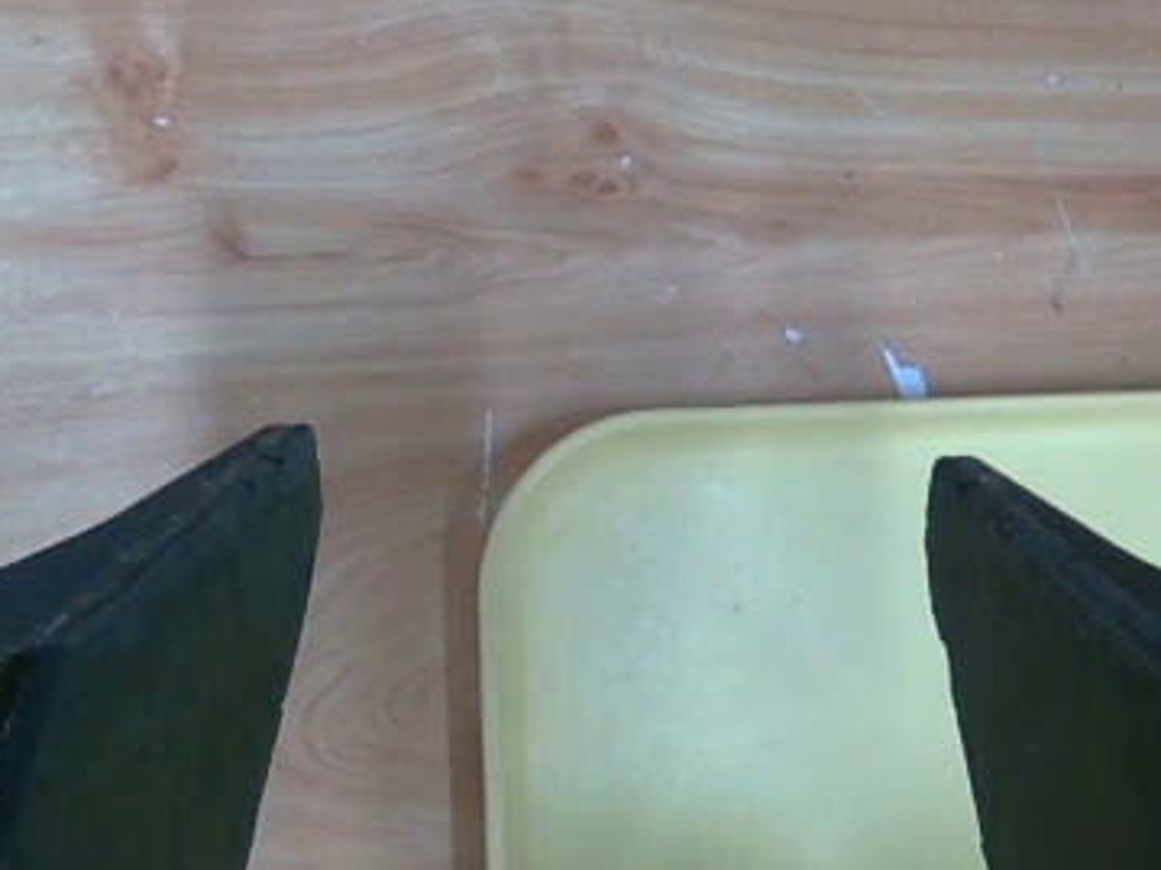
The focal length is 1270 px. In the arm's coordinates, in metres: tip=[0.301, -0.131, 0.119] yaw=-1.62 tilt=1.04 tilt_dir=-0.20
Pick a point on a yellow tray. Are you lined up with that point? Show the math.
Yellow tray: pixel (722, 758)
Going straight down, the gripper lands at: (492, 482)
Gap right in the image ~ 0.050 m
Gap up in the image ~ -0.055 m
Image right, in the arm's axes = (cos(yaw), sin(yaw)) = (cos(-1.62), sin(-1.62)) = (-0.049, -0.999)
Image up, in the arm's axes = (-sin(yaw), cos(yaw)) = (0.999, -0.049)
Move = gap right * image right + gap up * image up = 0.050 * (-0.049, -0.999) + (-0.055) * (0.999, -0.049) = (-0.057, -0.047) m
New position = tip + move = (0.301, -0.131) + (-0.057, -0.047) = (0.244, -0.178) m
Length of the move = sqrt((-0.057)**2 + (-0.047)**2) = 0.074 m
Lined up (within 0.02 m)? 0.074 >= 0.02, so no
